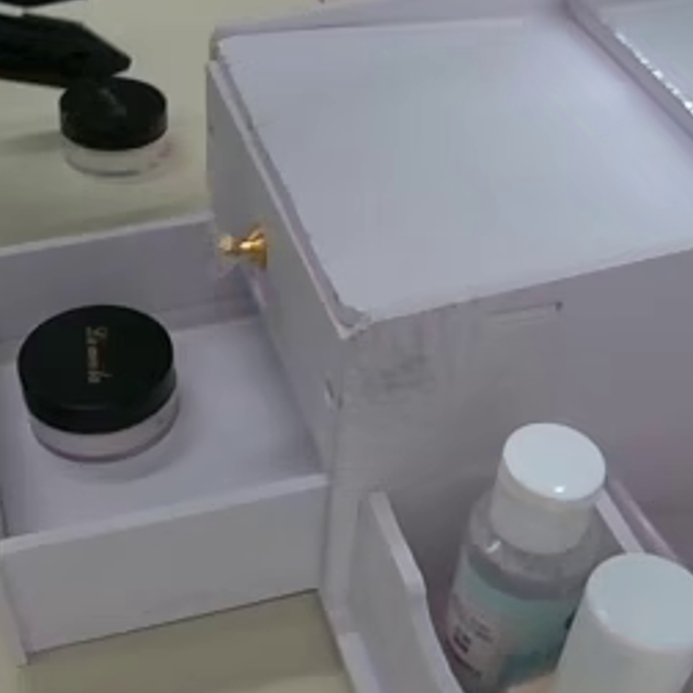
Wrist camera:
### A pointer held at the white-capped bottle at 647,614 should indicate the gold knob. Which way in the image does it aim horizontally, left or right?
left

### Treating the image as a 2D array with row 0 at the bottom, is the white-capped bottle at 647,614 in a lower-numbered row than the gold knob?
yes

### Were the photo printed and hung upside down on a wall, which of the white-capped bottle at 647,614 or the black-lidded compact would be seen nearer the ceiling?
the white-capped bottle

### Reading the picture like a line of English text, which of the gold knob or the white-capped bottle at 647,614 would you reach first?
the gold knob

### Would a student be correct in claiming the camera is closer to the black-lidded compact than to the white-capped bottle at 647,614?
no

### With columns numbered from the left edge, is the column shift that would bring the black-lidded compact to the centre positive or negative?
positive

